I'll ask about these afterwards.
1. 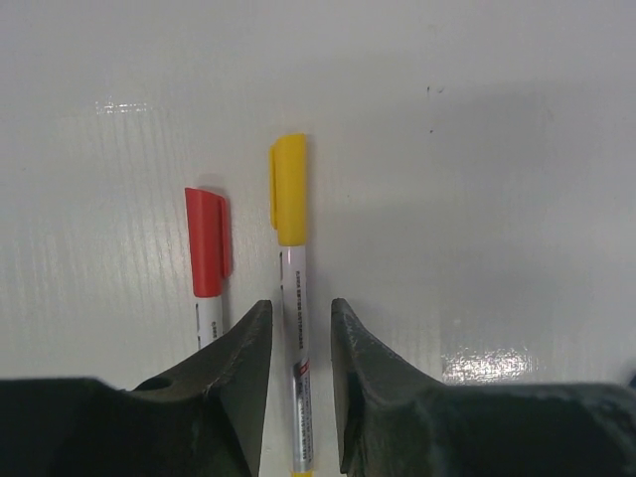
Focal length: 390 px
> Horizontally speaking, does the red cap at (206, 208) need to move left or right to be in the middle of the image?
right
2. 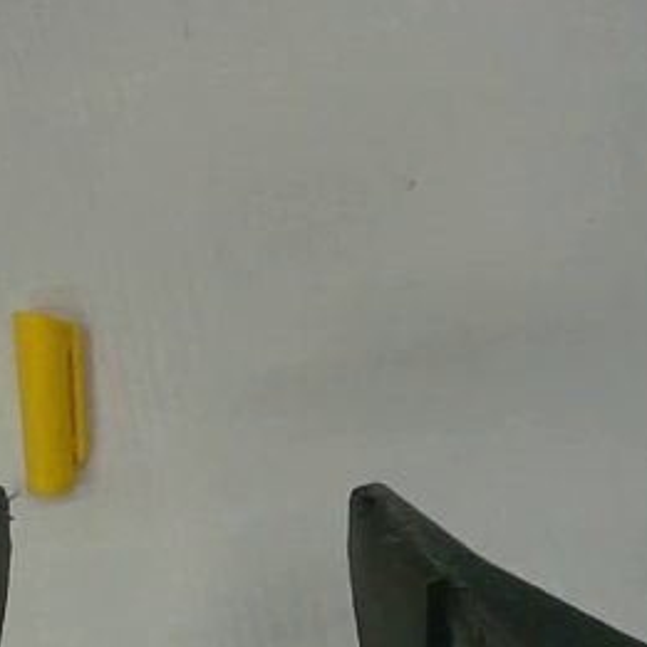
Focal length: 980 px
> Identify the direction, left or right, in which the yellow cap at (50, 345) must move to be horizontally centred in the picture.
right
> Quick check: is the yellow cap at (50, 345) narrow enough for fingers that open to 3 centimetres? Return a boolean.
true
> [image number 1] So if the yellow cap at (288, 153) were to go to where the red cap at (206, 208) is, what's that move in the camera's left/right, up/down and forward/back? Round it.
left by 3 centimetres, down by 2 centimetres, forward by 0 centimetres
